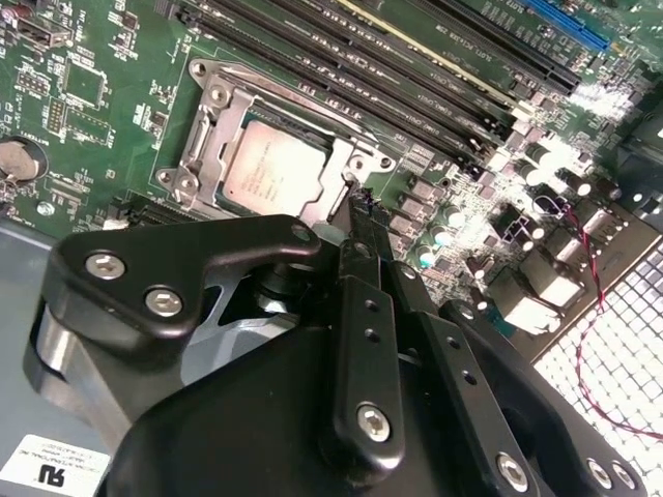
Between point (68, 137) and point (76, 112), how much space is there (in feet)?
0.04

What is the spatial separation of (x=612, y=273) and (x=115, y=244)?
21.0cm

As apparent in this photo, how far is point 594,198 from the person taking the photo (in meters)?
0.20

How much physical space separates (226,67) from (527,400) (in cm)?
16.7

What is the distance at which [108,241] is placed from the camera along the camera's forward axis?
78mm

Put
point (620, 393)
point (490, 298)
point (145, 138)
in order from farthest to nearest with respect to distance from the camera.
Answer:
point (490, 298) > point (145, 138) > point (620, 393)

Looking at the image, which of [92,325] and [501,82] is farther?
[501,82]

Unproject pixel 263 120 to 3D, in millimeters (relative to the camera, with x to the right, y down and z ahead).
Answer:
(-30, -57, 185)

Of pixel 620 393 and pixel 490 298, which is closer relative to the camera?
pixel 620 393

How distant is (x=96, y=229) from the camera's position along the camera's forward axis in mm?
221

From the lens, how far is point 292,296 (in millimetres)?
111

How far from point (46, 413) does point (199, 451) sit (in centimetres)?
14.0

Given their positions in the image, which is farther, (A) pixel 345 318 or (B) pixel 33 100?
(B) pixel 33 100

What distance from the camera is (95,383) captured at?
0.220 feet

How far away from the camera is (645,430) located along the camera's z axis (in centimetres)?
15.6

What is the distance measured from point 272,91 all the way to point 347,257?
0.10m

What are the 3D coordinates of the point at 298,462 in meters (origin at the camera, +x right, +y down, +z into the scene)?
(-0.005, 0.032, 0.060)

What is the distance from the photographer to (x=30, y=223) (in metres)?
0.22

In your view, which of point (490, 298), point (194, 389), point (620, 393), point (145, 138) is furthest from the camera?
point (490, 298)

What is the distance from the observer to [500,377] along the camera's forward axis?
10.0cm

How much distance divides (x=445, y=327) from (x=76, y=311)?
77 mm

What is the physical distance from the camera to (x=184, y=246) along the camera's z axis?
87 millimetres

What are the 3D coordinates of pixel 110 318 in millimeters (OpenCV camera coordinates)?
(-36, 12, 66)
